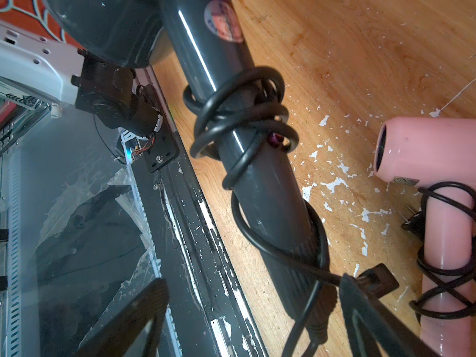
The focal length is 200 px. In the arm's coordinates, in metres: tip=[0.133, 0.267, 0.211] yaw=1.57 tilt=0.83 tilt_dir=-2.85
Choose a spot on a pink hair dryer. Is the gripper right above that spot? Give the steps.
Pink hair dryer: at (458, 158)
Going straight down, the gripper lands at: (299, 260)
Gap right in the picture ≈ 0.163 m
Gap up in the picture ≈ 0.092 m
Picture right, in the arm's axes = (cos(yaw), sin(yaw)) = (cos(1.57), sin(1.57)) = (0.001, 1.000)
Picture up, in the arm's axes = (-sin(yaw), cos(yaw)) = (-1.000, 0.001)
Move = gap right × picture right + gap up × picture up = 0.163 × (0.001, 1.000) + 0.092 × (-1.000, 0.001) = (-0.092, 0.163) m
Target = tip + move = (0.133, 0.267) + (-0.092, 0.163) = (0.041, 0.430) m
Distance to move = √((-0.092)² + 0.163²) = 0.187 m
Lined up (within 0.02 m)? 0.187 ≥ 0.02, so no
